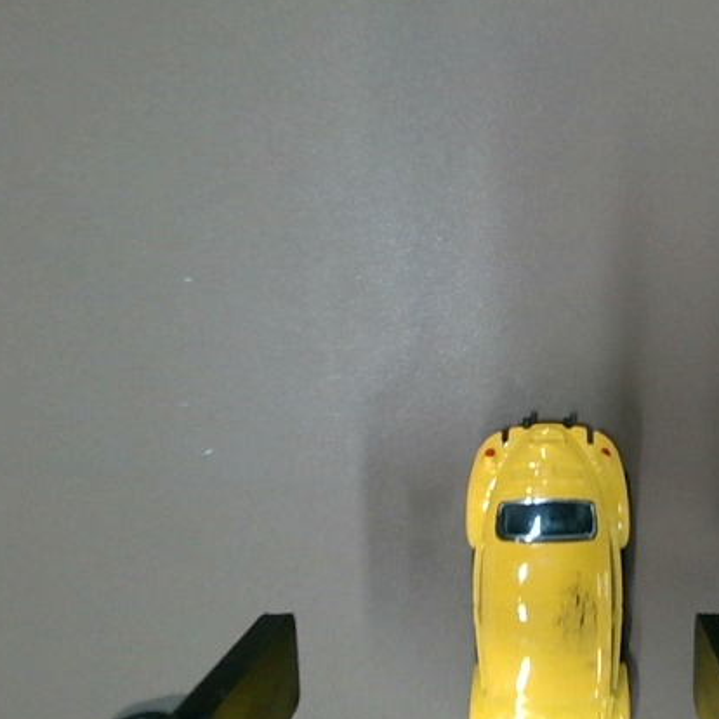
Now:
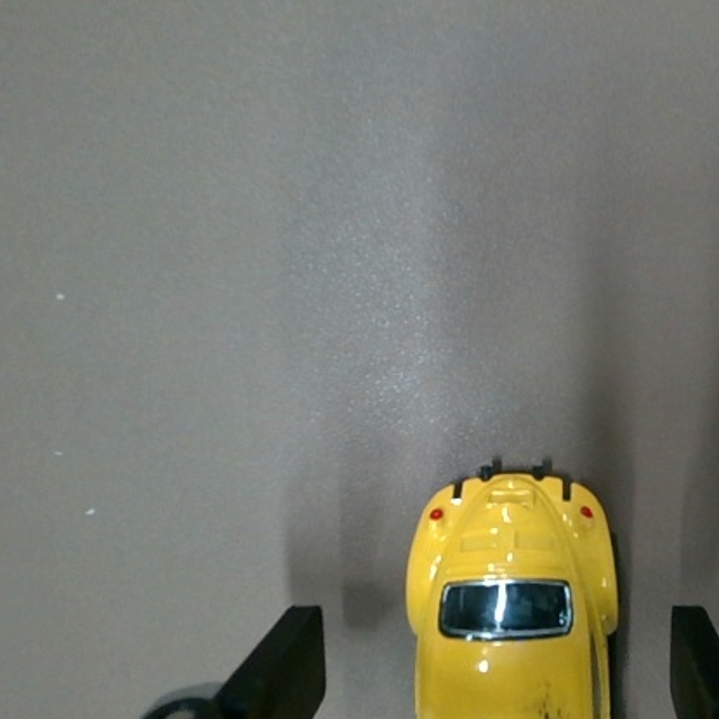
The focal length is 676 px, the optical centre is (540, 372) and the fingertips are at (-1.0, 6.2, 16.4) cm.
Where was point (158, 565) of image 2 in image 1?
[261, 495]
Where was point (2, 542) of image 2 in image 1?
[136, 476]
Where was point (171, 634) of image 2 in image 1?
[268, 552]
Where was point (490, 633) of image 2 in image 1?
[533, 536]
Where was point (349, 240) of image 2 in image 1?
[420, 238]
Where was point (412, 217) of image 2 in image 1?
[470, 221]
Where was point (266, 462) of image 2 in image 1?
[350, 414]
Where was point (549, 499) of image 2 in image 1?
[577, 442]
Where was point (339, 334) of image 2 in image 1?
[410, 312]
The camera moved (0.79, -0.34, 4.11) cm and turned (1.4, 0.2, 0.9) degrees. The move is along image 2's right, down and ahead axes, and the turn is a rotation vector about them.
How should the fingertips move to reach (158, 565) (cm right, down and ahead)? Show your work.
Match in image 1: (261, 495)
Lens distortion: small
Without the rotation = (261, 495) rotated by (-1.4, -0.2, -0.9) degrees = (259, 517)
Shift in x = 259 - 158 = 101 px
Pixels from centre = 259 - 540 = -281 px
Depth = (focal length · move right - pixels from centre · move ahead) / shift = (676 · 0.79 - (-281) · 4.11) / 101 = (534.04 - (-1154.91)) / 101 = 1688.95 / 101 = 16.7 cm
Right of the camera = (x - centre x) · depth / focal length = (158 - 540) · 16.7 / 676 = -9.4 cm
Down from the camera = (y - centre y) · depth / focal length = (565 - 372) · 16.7 / 676 = 4.8 cm
Offset = (right, down, depth) - fingertips = (-9.4, 4.8, 16.7) - (-1.0, 6.2, 16.4) = (-8.4, -1.4, 0.3) cm
Is that point where the fingertips would close? no
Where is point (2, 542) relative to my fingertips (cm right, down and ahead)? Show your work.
Match in image 1: (136, 476)
Lens distortion: small
Without the rotation = (136, 476) rotated by (-1.4, -0.2, -0.9) degrees = (133, 500)
Shift in x = 133 - 2 = 131 px
Pixels from centre = 133 - 540 = -407 px
Depth = (focal length · move right - pixels from centre · move ahead) / shift = (676 · 0.79 - (-407) · 4.11) / 131 = (534.04 - (-1672.77)) / 131 = 2206.81 / 131 = 16.8 cm
Right of the camera = (x - centre x) · depth / focal length = (2 - 540) · 16.8 / 676 = -13.4 cm
Down from the camera = (y - centre y) · depth / focal length = (542 - 372) · 16.8 / 676 = 4.2 cm
Offset = (right, down, depth) - fingertips = (-13.4, 4.2, 16.8) - (-1.0, 6.2, 16.4) = (-12.4, -2.0, 0.4) cm
Is that point where the fingertips would close? no
